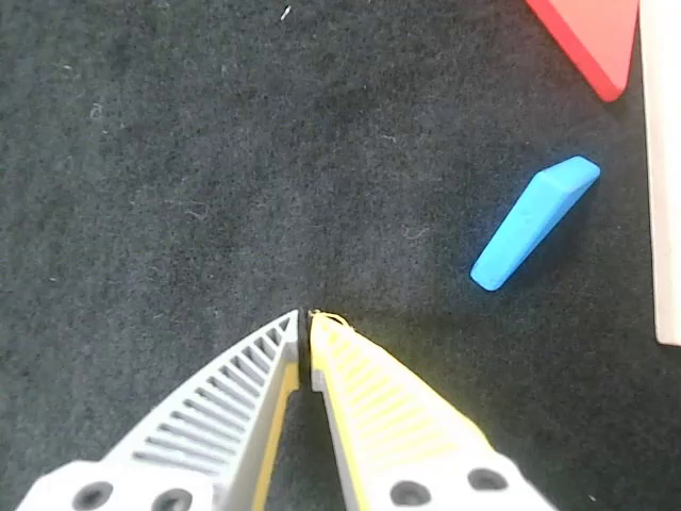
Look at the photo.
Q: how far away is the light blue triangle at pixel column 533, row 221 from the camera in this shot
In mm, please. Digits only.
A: 123
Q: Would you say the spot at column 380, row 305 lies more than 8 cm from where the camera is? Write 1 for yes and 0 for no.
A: 1
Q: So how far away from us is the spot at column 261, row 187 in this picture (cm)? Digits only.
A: 14.2
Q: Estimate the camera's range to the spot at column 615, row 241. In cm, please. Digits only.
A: 13.5
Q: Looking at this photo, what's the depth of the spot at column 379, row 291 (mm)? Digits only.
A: 137
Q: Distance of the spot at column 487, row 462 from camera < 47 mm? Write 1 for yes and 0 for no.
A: 0
